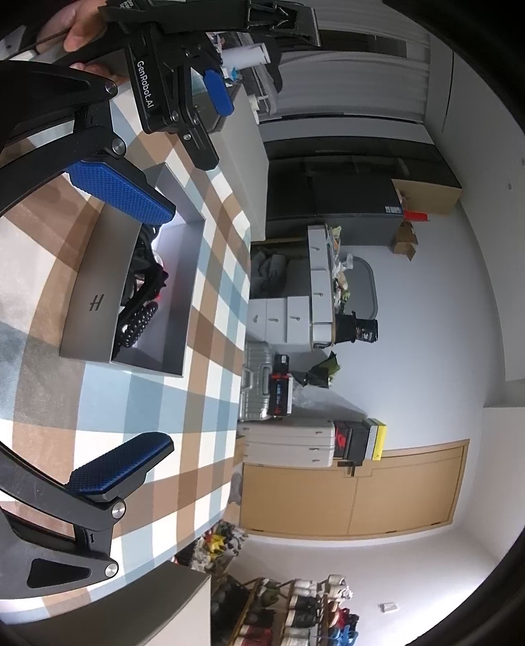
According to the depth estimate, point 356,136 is 2.0 m from the camera.
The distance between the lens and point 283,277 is 2.1 m.
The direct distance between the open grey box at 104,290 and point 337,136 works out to 3.1 m.
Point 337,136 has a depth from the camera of 2.0 m.
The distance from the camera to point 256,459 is 1.5 m.
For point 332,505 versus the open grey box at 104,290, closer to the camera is the open grey box at 104,290.
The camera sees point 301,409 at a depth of 2.0 m.
